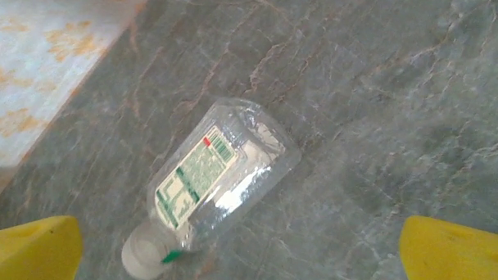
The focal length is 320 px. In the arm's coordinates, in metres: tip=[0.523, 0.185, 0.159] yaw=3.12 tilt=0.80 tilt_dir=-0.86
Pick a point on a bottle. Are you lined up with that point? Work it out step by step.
Bottle: pixel (238, 151)
Spot straight below the gripper: (361, 184)
Offset right in the picture ≈ -0.053 m
Offset up in the picture ≈ 0.021 m
Picture right, in the arm's axes = (cos(yaw), sin(yaw)) = (cos(3.12), sin(3.12)) = (-1.000, 0.022)
Picture up, in the arm's axes = (-sin(yaw), cos(yaw)) = (-0.022, -1.000)
Move = offset right × picture right + offset up × picture up = -0.053 × (-1.000, 0.022) + 0.021 × (-0.022, -1.000) = (0.053, -0.022) m
Goal = tip + move = (0.523, 0.185) + (0.053, -0.022) = (0.576, 0.163) m
Distance to move = √(0.053² + (-0.022)²) = 0.057 m
Lined up (within 0.02 m)? 0.057 ≥ 0.02, so no
